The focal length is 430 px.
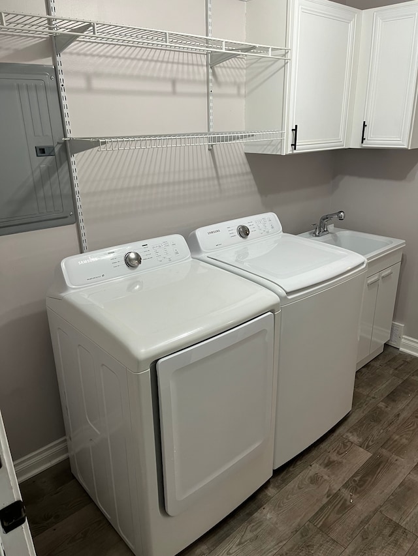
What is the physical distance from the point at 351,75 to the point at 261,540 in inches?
94.3

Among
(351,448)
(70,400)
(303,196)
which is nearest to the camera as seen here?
(70,400)

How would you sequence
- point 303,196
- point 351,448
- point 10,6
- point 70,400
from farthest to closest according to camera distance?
point 303,196
point 351,448
point 70,400
point 10,6

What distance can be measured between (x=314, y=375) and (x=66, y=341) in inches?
42.3

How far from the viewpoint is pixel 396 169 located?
2723 millimetres

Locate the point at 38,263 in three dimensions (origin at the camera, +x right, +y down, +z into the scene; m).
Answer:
(-0.71, -0.06, 1.77)

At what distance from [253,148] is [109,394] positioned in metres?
1.57

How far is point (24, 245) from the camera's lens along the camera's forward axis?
1.71 meters

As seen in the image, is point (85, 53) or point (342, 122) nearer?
point (85, 53)

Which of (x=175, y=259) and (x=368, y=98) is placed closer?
(x=175, y=259)

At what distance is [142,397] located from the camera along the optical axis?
1.25m

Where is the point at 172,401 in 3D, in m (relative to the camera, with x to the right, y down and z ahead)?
(-0.11, 0.38, 1.32)

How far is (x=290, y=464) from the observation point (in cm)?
202

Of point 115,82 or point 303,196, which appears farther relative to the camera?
point 303,196

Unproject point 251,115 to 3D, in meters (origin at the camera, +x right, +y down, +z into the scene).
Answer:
(0.23, -0.88, 2.30)

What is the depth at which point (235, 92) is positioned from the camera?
2256 millimetres

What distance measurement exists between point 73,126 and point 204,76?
75 centimetres

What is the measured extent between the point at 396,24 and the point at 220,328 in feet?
6.50

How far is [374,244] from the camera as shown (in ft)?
9.04

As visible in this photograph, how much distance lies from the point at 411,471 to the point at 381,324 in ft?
3.25

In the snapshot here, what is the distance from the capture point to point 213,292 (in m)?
1.58

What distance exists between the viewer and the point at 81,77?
1702mm

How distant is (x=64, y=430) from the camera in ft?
6.70
